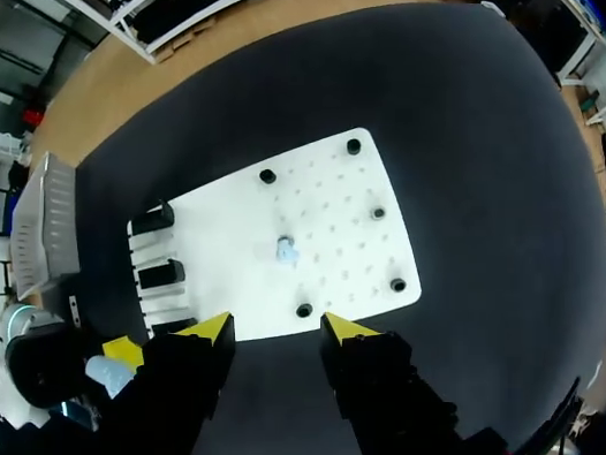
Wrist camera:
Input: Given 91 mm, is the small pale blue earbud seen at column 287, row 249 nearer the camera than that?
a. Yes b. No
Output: b
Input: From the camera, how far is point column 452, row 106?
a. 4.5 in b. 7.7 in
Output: b
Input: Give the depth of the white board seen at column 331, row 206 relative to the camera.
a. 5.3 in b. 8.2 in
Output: b
